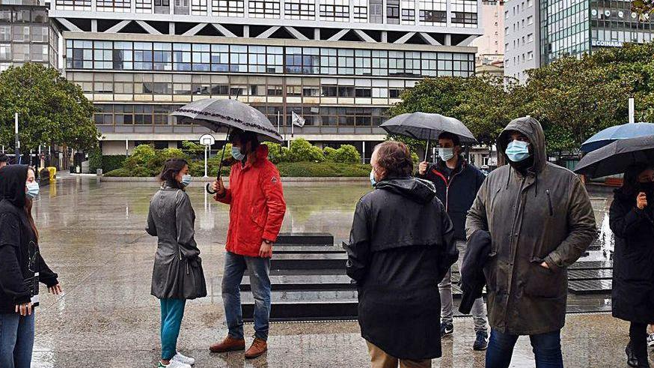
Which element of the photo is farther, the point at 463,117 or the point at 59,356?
the point at 463,117

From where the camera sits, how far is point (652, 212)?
500 centimetres

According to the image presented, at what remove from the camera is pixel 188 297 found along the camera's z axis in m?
4.84

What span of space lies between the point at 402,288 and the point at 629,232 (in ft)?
7.83

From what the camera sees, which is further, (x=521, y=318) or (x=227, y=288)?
(x=227, y=288)

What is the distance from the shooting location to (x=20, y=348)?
4220mm

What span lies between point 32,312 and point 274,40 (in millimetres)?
67751

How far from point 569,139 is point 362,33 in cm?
4188

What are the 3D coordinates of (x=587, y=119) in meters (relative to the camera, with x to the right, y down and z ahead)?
(12.57, -3.13, 31.39)

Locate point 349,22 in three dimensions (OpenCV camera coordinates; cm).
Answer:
(257, -1832, 7176)

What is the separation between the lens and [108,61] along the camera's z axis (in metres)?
65.7

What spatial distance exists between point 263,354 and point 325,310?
57.2 inches

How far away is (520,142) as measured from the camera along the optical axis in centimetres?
397

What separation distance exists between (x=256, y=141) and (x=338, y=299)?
2428mm

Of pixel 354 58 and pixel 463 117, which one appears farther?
pixel 354 58

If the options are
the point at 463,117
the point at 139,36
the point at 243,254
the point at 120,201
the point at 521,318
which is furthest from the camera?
the point at 139,36

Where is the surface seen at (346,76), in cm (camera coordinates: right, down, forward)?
(225, -1239, 7255)

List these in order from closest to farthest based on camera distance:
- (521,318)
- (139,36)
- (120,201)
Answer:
(521,318)
(120,201)
(139,36)

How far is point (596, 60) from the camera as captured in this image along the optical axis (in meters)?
39.2

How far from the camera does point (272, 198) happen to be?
523cm

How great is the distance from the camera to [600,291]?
786 centimetres

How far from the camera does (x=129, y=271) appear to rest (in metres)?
9.31

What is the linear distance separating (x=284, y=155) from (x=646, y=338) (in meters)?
42.8
